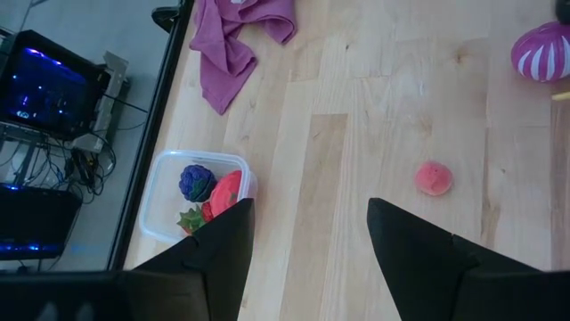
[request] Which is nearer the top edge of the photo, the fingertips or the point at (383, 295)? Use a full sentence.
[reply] The fingertips are nearer the top of the photo than the point at (383, 295).
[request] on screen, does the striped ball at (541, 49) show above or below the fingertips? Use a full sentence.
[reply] In the frame, the striped ball at (541, 49) is above the fingertips.
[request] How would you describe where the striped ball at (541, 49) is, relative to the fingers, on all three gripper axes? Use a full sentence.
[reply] Reaching the striped ball at (541, 49) means the fingers travel 19.3 cm to the right, 6.3 cm up and 15.1 cm forward.
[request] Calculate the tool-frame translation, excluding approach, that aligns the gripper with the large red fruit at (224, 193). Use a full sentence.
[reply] To line the gripper up with the large red fruit at (224, 193) in its own frame, it should move 8.6 cm to the left and 9.6 cm down.
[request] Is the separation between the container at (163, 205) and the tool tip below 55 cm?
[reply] yes
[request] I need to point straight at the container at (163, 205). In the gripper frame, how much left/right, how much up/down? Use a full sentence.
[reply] To center the container at (163, 205) on the tool axis, the gripper moves 19.3 cm to the left and 14.6 cm down.
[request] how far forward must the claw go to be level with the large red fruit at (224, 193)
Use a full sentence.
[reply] The gripper's remaining advance to be level with the large red fruit at (224, 193) is 21.7 cm.
